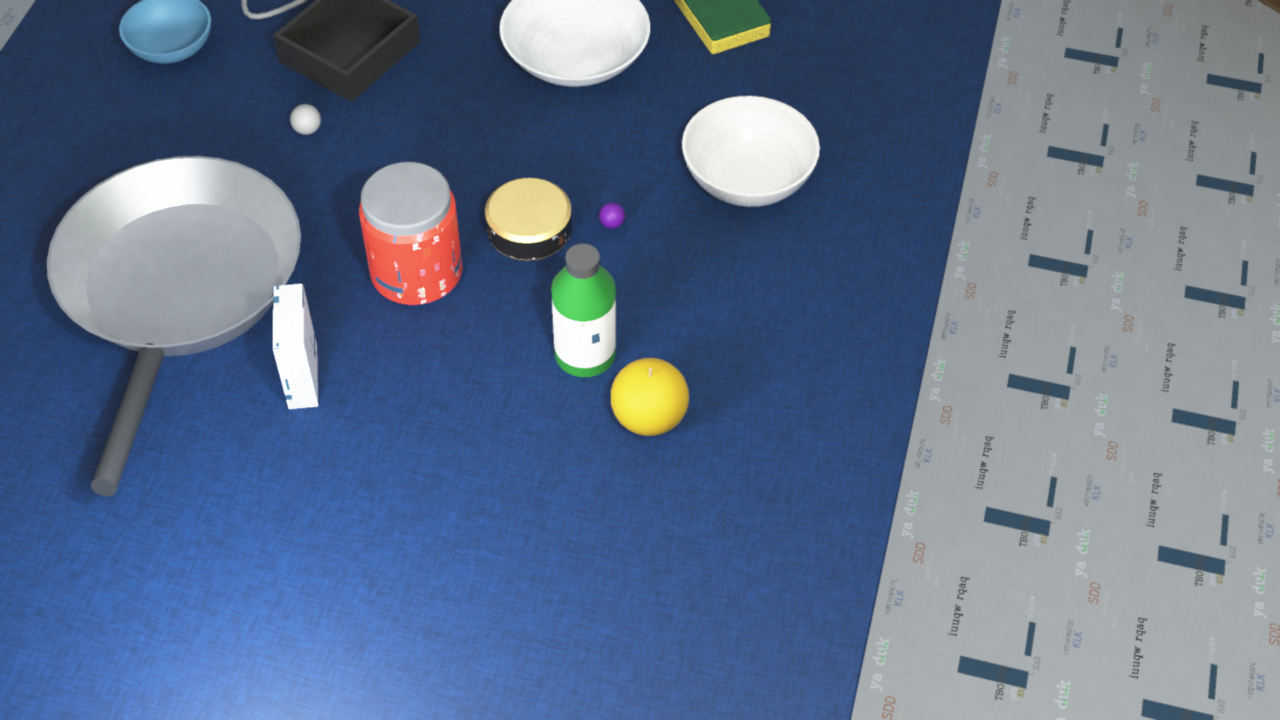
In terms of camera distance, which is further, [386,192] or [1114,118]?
[1114,118]

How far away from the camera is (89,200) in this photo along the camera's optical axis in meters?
1.735

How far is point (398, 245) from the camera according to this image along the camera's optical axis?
5.362 ft

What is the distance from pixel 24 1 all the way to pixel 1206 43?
2080 mm

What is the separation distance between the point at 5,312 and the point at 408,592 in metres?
0.512

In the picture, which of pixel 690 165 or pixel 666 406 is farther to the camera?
pixel 690 165

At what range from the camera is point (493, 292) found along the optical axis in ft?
5.648

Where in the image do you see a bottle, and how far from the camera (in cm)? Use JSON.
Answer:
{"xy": [584, 314], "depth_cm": 158.5}

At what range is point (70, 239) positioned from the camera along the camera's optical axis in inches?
67.56

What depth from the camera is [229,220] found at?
5.804 feet

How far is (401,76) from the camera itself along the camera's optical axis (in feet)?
6.229

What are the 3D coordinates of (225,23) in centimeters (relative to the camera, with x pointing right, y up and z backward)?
(-45.6, 37.1, -194.6)

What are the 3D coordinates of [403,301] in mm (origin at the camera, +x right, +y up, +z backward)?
(-228, 56, -1702)

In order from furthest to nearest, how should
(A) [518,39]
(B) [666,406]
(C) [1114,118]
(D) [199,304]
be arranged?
1. (C) [1114,118]
2. (A) [518,39]
3. (D) [199,304]
4. (B) [666,406]

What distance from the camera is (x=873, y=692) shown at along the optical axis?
7.673 ft

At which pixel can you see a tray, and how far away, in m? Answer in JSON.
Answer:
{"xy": [347, 42], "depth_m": 1.925}

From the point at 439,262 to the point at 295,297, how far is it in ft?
0.483

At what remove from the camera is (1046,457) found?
2564 mm

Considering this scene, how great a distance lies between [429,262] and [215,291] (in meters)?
0.222
